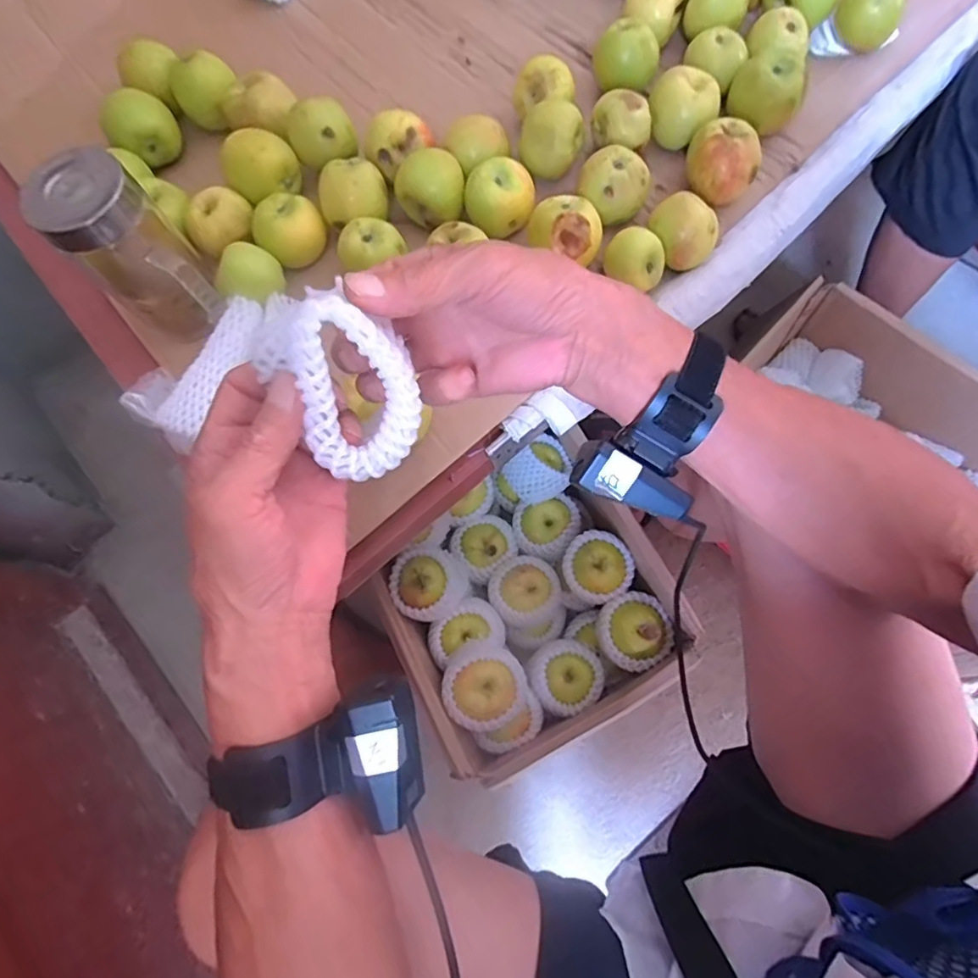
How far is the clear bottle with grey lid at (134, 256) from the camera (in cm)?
44.4
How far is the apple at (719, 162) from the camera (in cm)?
48.3
